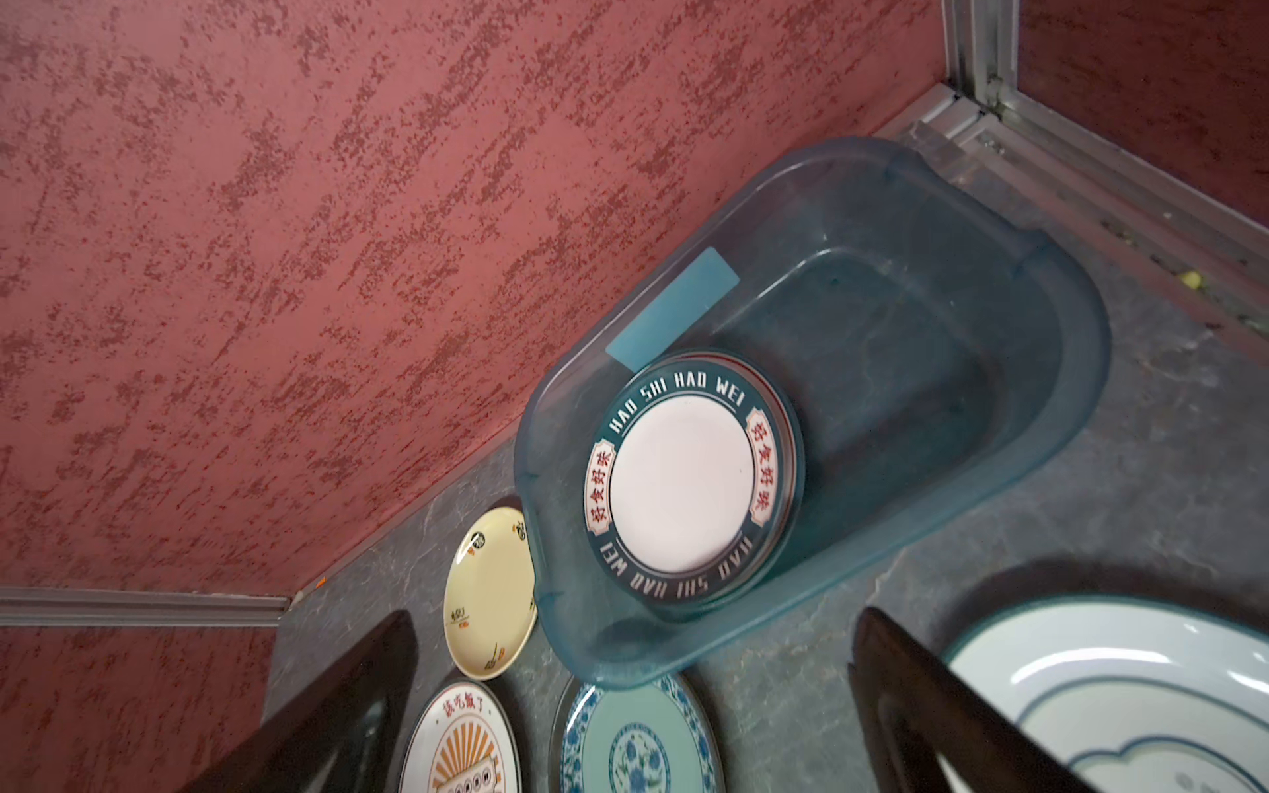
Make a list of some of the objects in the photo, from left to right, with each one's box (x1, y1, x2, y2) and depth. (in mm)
- white plate: [400, 681, 520, 793]; 428 mm
- yellow plate: [443, 507, 537, 681]; 471 mm
- blue plastic bin: [515, 139, 1110, 688]; 303 mm
- blue floral plate: [552, 675, 724, 793]; 324 mm
- green rimmed white plate: [582, 350, 804, 607]; 353 mm

